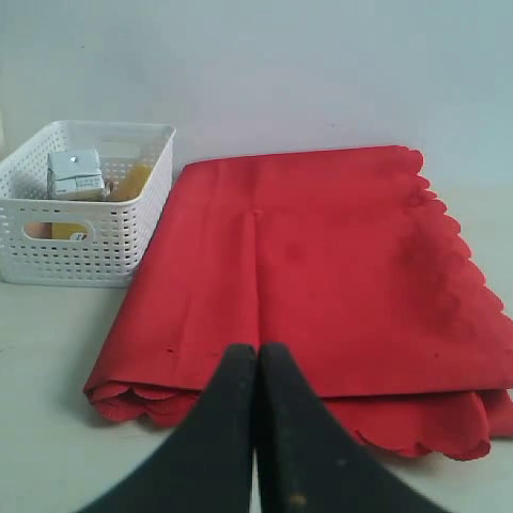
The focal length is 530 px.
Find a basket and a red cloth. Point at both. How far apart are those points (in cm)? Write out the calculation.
Basket: at (78, 264), depth: about 46.8 cm
Red cloth: at (325, 253), depth: about 52.0 cm
Gap in the image plane: about 22.6 cm
Depth gap = 52.0 - 46.8 = 5.2 cm
Total distance = sqrt(gap in the image plane^2 + depth gap^2) = sqrt(22.6^2 + 5.2^2) = 23.2 cm
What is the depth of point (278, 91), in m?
0.637
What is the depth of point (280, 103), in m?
0.646
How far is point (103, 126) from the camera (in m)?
0.615
